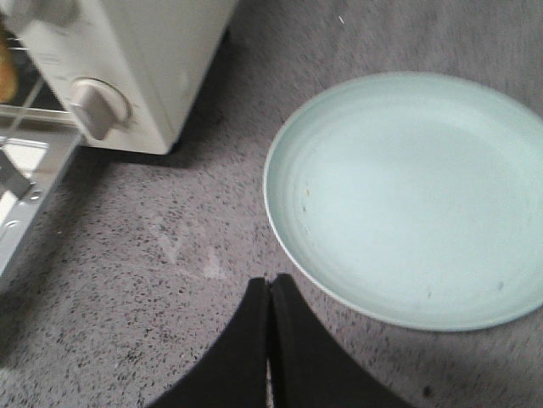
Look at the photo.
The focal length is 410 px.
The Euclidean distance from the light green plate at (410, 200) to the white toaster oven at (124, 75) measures 20.4 centimeters.
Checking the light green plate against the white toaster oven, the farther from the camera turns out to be the light green plate.
